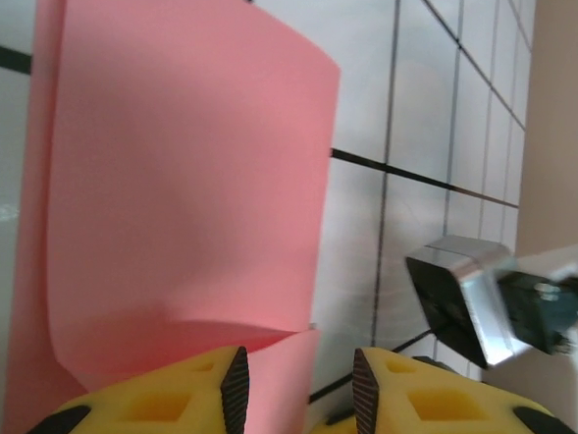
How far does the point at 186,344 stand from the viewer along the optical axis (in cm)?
10.7

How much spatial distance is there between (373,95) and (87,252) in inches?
5.55

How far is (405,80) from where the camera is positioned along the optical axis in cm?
20.6

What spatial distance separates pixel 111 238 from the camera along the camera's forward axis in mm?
89

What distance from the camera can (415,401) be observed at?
68mm

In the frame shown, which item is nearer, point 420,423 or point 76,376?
point 420,423

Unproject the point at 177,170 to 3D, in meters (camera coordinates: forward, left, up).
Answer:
(0.102, 0.029, 0.012)

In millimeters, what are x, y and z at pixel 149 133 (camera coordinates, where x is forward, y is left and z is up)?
(95, 34, 20)

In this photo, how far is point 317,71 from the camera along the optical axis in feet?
0.477

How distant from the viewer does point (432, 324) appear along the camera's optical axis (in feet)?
0.554

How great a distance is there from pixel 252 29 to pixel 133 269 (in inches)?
3.10

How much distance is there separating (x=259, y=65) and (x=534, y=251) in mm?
556

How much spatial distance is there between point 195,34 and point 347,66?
0.077 meters

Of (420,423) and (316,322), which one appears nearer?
(420,423)

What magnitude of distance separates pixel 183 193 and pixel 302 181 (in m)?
0.052

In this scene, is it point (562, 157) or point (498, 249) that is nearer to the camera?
point (498, 249)

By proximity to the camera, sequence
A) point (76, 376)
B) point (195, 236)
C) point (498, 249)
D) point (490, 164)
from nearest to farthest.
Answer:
point (76, 376)
point (195, 236)
point (498, 249)
point (490, 164)

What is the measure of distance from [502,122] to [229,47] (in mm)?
371

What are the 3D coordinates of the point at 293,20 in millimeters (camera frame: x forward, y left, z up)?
(133, -2, 67)

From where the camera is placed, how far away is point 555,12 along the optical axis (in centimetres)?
53.3

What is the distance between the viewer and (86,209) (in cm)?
8.5

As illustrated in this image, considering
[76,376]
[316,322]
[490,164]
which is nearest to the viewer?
[76,376]

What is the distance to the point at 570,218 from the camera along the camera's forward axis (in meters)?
0.515
